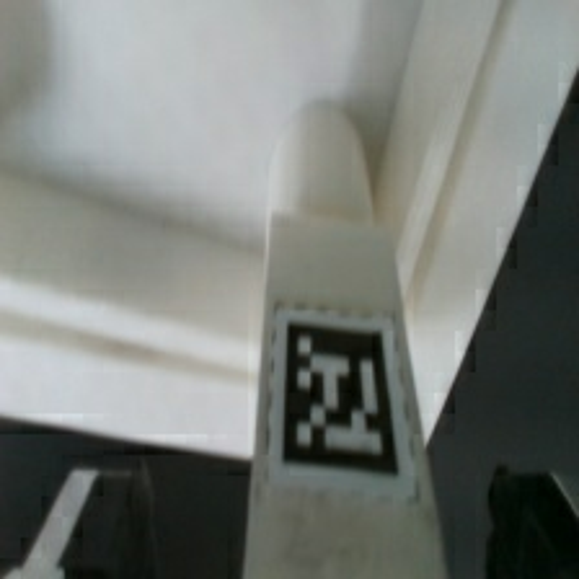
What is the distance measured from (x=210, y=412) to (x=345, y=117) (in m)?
0.071

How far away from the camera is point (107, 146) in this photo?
0.408 ft

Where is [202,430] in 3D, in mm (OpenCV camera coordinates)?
(-32, 29, 143)

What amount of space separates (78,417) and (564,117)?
0.569ft

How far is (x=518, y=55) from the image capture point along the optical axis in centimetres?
9.4

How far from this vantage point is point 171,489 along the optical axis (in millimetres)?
207

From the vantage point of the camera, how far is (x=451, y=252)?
4.55 inches

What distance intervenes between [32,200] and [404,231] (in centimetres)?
11.3

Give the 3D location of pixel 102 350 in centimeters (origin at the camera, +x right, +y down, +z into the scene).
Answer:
(-6.0, 1.2, 12.9)

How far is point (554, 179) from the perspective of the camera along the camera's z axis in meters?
0.146

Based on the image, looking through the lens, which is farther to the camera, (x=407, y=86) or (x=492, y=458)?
(x=492, y=458)

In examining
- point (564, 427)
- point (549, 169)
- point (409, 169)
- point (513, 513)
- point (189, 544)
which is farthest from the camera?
point (189, 544)

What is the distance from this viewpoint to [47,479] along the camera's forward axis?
20.1cm

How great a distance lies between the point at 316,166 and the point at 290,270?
0.029 m

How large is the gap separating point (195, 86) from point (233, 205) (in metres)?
0.035

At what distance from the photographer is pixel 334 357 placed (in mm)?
83

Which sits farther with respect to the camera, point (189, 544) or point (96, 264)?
point (189, 544)

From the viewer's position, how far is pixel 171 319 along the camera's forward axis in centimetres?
12.3

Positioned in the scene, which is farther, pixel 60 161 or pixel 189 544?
pixel 189 544

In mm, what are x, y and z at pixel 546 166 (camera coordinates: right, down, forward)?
(89, -23, 144)

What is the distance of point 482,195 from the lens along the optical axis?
0.355ft

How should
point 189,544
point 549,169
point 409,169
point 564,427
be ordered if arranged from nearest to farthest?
1. point 409,169
2. point 549,169
3. point 564,427
4. point 189,544
